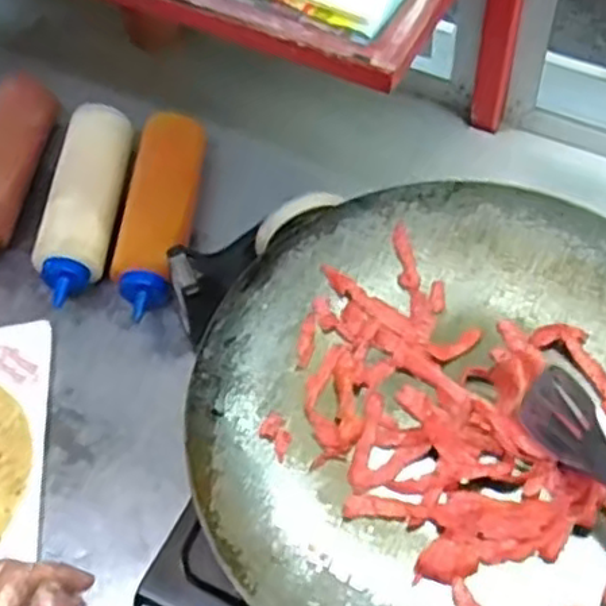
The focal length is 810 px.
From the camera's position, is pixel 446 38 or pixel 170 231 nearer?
pixel 170 231

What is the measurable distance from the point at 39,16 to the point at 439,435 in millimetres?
731

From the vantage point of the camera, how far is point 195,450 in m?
0.481

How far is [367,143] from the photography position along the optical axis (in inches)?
33.87

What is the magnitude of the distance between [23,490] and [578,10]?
2.426 m

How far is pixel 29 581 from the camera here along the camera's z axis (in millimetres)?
480

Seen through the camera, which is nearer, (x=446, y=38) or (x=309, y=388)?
(x=309, y=388)

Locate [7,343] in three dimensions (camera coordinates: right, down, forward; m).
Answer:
(-0.251, 0.035, 0.713)

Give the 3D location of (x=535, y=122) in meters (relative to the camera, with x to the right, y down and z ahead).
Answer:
(0.232, -0.181, 0.797)

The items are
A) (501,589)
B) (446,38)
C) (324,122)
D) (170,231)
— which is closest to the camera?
(501,589)

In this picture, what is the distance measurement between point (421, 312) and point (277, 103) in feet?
1.487

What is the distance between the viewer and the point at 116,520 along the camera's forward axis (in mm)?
630

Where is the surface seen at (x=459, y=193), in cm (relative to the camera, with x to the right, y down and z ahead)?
(11.1, -7.8, 57.0)

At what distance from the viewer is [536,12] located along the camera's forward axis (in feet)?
2.316

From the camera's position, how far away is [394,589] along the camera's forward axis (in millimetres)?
439

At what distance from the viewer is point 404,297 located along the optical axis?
539 mm

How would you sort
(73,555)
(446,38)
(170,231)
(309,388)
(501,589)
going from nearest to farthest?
(501,589), (309,388), (73,555), (170,231), (446,38)

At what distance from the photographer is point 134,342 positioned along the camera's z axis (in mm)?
707

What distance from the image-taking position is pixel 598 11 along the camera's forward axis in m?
2.501

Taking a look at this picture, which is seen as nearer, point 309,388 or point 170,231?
point 309,388

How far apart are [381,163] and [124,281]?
0.993 feet

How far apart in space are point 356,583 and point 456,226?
0.820 ft

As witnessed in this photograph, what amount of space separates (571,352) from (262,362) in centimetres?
19.6
